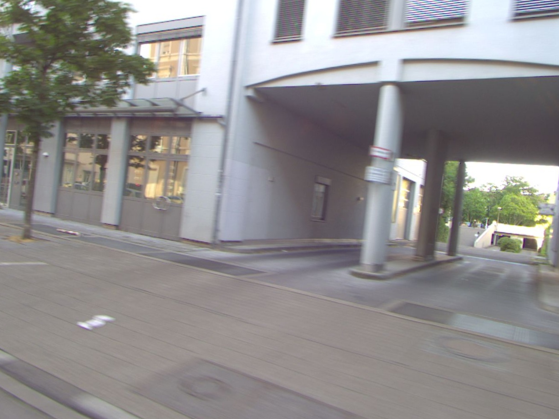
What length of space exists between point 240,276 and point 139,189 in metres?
6.85

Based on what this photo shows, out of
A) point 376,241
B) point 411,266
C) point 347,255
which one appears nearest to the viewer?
point 376,241

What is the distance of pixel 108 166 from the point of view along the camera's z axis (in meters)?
14.2

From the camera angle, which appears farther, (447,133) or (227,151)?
(447,133)

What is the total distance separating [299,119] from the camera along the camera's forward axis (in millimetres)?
14949

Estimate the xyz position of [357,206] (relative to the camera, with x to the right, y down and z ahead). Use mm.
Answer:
(3571, -144, 20653)

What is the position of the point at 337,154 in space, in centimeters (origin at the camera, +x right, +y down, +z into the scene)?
(232, -210, 1798)

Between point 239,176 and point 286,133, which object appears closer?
point 239,176

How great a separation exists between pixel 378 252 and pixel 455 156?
10867mm

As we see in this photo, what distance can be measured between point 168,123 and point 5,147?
28.2 feet

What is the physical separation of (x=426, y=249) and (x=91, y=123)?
11812 millimetres

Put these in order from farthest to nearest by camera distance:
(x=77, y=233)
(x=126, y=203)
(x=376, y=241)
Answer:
(x=126, y=203) → (x=77, y=233) → (x=376, y=241)

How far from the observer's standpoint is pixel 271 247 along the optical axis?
13239 mm

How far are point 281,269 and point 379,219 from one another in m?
2.46

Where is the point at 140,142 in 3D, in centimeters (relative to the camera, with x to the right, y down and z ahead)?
(-587, -272, 1889)

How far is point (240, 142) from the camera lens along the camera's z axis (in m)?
12.1

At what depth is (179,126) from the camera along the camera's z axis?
1297 cm

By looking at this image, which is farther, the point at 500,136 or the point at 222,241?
the point at 500,136

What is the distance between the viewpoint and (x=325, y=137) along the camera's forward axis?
664 inches

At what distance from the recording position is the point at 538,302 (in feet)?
31.2

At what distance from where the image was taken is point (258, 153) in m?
13.1

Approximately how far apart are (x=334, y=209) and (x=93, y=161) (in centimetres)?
928

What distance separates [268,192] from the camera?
13783mm
